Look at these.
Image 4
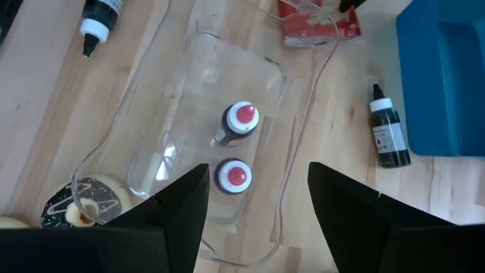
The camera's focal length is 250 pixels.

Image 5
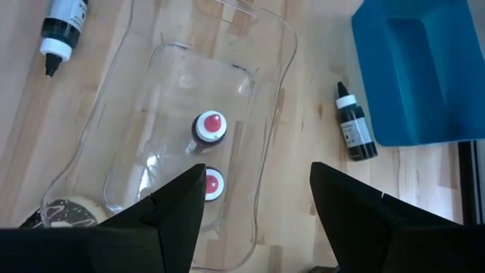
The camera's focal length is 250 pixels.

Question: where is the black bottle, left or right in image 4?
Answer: right

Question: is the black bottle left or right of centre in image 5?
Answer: right

